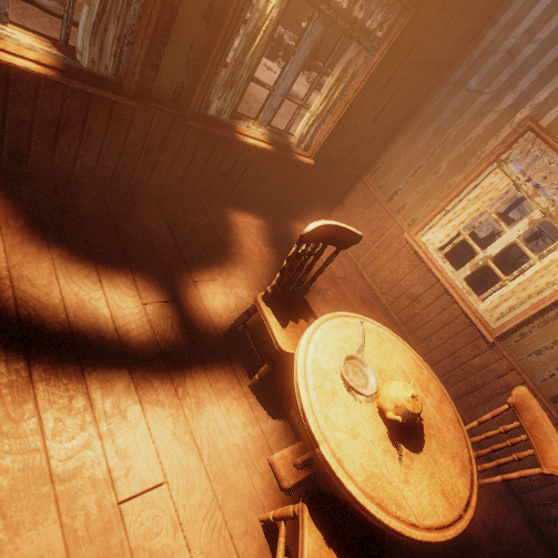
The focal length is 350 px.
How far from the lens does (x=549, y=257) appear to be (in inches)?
133

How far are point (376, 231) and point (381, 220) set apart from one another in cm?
15

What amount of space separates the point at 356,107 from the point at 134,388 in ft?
11.6

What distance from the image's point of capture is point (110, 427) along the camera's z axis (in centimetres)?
196

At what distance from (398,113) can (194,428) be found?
4.10m

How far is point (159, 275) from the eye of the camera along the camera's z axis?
9.47 ft

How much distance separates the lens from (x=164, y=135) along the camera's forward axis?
3.14 m

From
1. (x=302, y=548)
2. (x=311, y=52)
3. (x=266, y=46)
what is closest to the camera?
(x=302, y=548)

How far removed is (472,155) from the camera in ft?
12.9

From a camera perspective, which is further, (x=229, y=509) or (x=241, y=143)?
(x=241, y=143)

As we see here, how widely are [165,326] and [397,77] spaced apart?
3.48m

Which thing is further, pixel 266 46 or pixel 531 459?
pixel 531 459

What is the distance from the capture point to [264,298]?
99.5 inches

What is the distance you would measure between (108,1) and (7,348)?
2115mm

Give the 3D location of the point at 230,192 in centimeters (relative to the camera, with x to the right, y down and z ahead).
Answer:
(-53, -94, 402)

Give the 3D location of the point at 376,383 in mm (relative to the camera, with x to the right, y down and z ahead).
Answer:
(591, 633, 2085)

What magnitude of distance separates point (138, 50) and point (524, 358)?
4339 millimetres

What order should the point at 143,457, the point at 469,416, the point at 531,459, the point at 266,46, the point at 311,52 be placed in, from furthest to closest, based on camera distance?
the point at 311,52, the point at 469,416, the point at 531,459, the point at 266,46, the point at 143,457

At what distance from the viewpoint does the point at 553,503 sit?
3.31 meters

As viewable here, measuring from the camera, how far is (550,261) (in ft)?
11.0

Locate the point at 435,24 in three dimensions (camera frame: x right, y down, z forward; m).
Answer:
(1.53, -2.46, 3.56)

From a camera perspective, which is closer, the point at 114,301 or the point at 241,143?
the point at 114,301

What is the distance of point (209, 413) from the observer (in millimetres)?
2320
